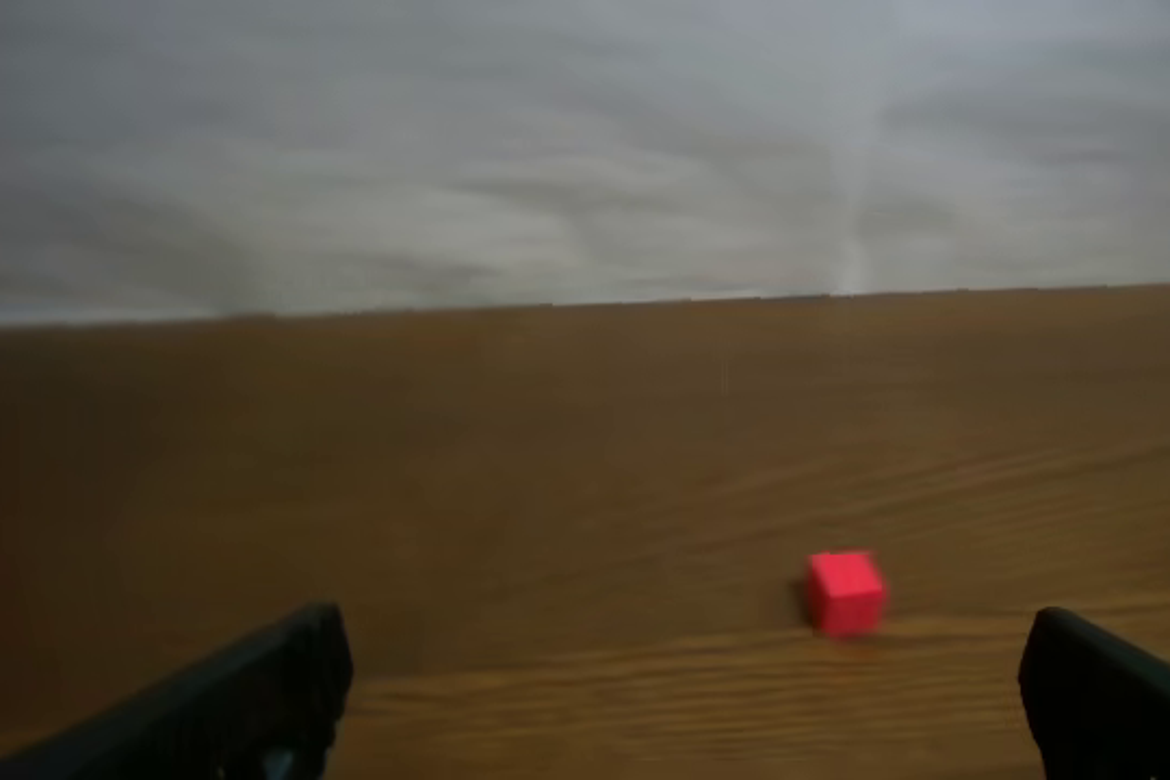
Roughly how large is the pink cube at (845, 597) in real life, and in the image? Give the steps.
Real size ≈ 3.7 cm
Endpoints: (845, 551), (845, 635)
Apparent size = 635 - 551 = 84 px
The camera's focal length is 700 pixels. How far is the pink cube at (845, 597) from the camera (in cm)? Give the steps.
Depth = focal length · real size / apparent size = 700 · 3.7 / 84 = 30.8 cm
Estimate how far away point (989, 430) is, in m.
0.468
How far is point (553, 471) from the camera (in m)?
0.421
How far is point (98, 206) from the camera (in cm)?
54.6
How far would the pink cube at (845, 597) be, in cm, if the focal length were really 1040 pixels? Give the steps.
Depth = focal length · real size / apparent size = 1040 · 3.7 / 84 = 45.8 cm
